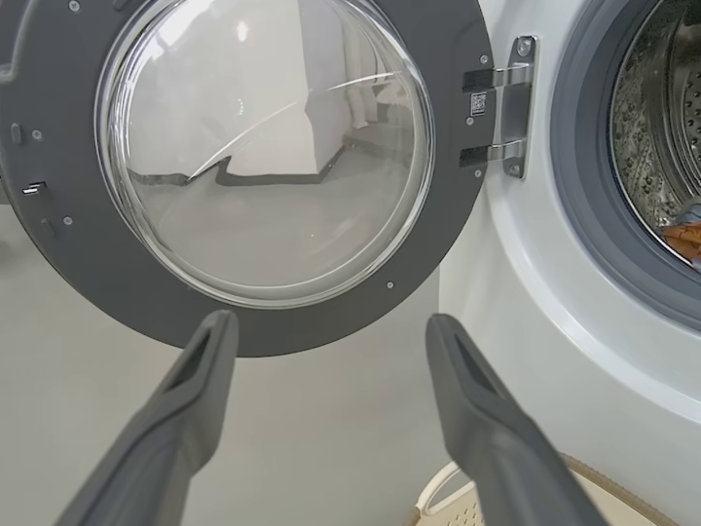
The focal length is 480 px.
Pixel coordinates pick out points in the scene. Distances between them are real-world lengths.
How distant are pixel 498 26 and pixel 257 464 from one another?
1.939 ft

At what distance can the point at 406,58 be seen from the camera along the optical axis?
36.4cm

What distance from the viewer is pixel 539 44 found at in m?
0.423

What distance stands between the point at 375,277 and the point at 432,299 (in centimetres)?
48.9

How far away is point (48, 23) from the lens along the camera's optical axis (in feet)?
1.036

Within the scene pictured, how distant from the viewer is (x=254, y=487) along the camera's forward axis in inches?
24.14

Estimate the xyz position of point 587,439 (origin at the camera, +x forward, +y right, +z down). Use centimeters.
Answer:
(50.9, 24.2, 18.1)

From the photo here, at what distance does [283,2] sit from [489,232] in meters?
0.319

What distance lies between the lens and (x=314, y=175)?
39.1cm

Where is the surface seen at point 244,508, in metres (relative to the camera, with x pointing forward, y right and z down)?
(0.587, -0.130, 0.302)

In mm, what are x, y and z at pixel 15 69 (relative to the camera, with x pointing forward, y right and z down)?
(323, -245, -141)

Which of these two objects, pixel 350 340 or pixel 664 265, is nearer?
pixel 664 265

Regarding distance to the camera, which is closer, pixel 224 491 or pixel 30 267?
pixel 224 491

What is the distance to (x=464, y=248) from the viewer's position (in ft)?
1.882

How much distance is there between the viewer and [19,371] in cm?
83.1

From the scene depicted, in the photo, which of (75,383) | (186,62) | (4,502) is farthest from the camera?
(75,383)

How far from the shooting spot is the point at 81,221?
0.380m

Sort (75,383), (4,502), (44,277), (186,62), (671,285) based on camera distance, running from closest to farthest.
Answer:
(186,62) → (671,285) → (4,502) → (75,383) → (44,277)

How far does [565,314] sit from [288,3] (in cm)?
38.7

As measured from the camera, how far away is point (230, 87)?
34.8 centimetres

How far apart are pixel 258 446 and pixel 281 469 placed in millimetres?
55

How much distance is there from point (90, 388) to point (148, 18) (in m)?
0.675

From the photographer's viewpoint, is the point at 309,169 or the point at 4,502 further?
the point at 4,502
